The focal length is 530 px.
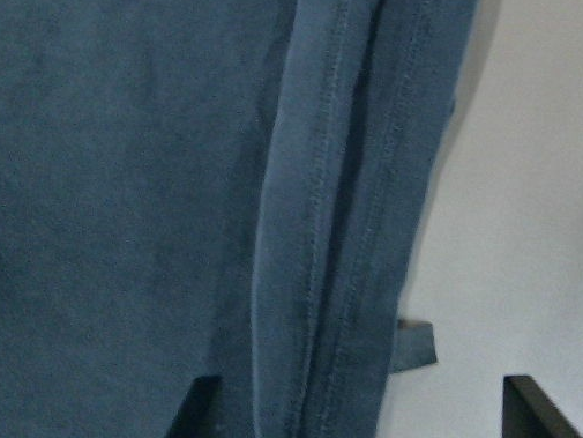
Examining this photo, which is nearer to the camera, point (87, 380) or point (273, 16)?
point (87, 380)

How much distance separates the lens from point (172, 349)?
0.731ft

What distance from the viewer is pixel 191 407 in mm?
132

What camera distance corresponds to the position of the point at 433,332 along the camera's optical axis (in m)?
0.229

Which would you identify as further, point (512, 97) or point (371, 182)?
point (512, 97)

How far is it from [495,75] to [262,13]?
0.386ft

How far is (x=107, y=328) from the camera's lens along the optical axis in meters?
0.223

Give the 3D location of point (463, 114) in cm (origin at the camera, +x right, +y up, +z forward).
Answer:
(8.2, 5.0, 24.9)

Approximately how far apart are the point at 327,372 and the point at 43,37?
0.191 meters

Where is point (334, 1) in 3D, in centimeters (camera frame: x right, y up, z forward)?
(1.9, 9.7, 23.4)

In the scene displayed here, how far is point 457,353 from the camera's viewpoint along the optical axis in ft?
0.749

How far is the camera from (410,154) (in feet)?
0.758

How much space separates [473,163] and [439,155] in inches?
0.70

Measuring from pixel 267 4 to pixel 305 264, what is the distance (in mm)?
125

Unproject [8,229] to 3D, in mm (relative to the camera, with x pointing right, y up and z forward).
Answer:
(-117, -4, 228)

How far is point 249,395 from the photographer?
8.69 inches

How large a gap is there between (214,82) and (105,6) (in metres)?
0.060

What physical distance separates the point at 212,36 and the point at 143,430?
0.562 feet

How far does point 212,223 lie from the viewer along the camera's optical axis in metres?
0.232

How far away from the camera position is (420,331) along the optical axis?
0.228 metres
